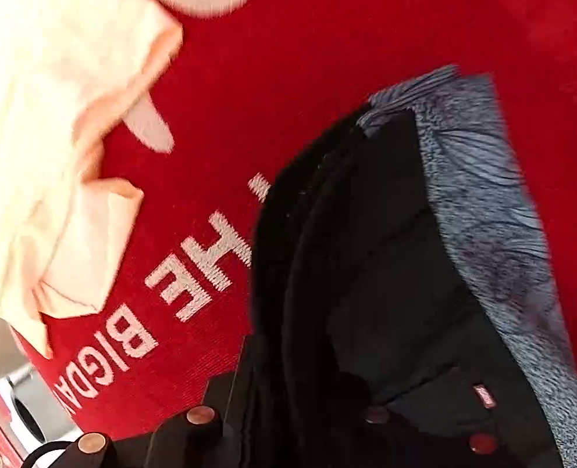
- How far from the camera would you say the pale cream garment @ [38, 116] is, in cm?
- 21.1 cm
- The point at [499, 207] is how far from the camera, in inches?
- 6.1 in
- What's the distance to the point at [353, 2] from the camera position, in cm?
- 15.9 cm
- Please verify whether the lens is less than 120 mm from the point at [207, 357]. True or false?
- false
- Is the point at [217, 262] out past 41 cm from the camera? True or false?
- false
